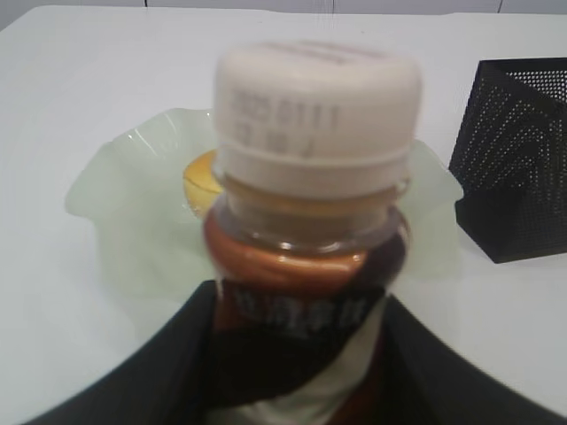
[INFO] more remote of the spot at pixel x=165, y=181 and the spot at pixel x=508, y=54: the spot at pixel x=508, y=54
[INFO] measured depth of the spot at pixel x=422, y=154: 279 millimetres
[INFO] farther one between the spot at pixel x=556, y=39 and the spot at pixel x=461, y=109: the spot at pixel x=556, y=39
[INFO] the spot at pixel x=165, y=181 distance from the spot at pixel x=508, y=54: 594 millimetres
[INFO] point-to-point distance the spot at pixel x=498, y=252–the spot at pixel x=556, y=39: 651 millimetres
[INFO] Distance (the spot at pixel x=191, y=284, the spot at pixel x=461, y=109): 374 millimetres
[INFO] distance from camera to the spot at pixel x=498, y=252: 277 millimetres
